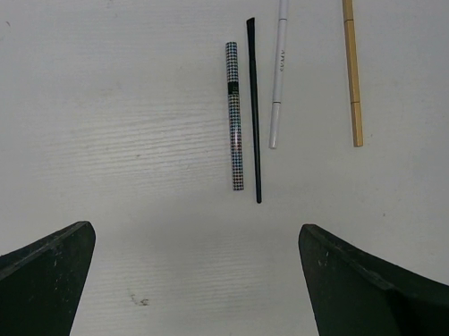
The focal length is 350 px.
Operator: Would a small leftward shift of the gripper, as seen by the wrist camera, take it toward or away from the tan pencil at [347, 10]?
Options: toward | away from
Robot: away from
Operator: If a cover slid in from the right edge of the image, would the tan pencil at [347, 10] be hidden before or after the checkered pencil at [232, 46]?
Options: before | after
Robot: before
